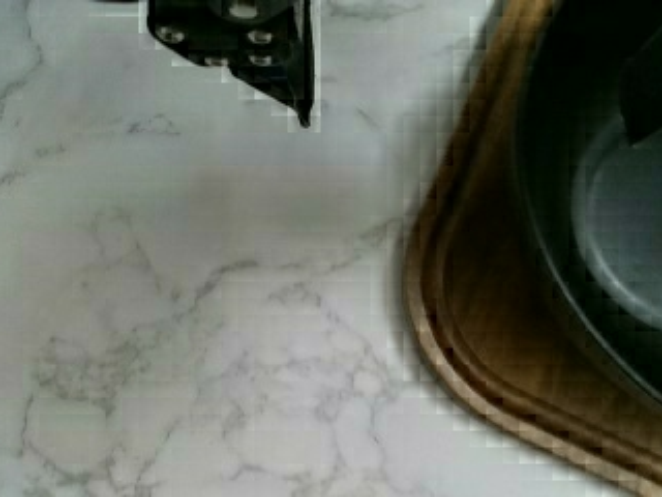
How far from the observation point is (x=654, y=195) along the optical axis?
0.798ft

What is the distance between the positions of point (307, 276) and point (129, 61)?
12.3 centimetres

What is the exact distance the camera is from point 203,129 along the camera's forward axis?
27.0 cm

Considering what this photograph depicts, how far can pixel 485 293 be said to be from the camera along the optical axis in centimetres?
23.8

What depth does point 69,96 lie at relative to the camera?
0.902ft

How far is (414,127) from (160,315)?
129 mm

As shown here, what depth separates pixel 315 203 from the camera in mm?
262

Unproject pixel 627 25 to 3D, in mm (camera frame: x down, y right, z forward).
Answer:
(-79, 105, 224)

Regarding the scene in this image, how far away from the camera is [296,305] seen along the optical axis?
25.3cm

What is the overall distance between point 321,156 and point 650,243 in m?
0.132

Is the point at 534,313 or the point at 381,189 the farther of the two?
the point at 381,189

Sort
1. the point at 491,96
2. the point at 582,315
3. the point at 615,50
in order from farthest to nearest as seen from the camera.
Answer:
1. the point at 491,96
2. the point at 615,50
3. the point at 582,315

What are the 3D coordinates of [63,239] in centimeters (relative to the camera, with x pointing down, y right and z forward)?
(-0.4, -10.9, 26.1)

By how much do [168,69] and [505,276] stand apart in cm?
16.6

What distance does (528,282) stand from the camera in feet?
0.782

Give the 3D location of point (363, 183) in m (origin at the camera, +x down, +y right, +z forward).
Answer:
(-0.027, 0.013, 0.263)

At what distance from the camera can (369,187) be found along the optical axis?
262 mm

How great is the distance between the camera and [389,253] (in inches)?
10.07

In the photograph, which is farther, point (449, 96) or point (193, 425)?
point (449, 96)

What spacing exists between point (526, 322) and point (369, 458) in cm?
7.8

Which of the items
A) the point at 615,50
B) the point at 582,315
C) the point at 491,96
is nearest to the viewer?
the point at 582,315

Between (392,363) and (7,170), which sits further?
(7,170)

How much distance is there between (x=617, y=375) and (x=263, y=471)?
13.2 centimetres
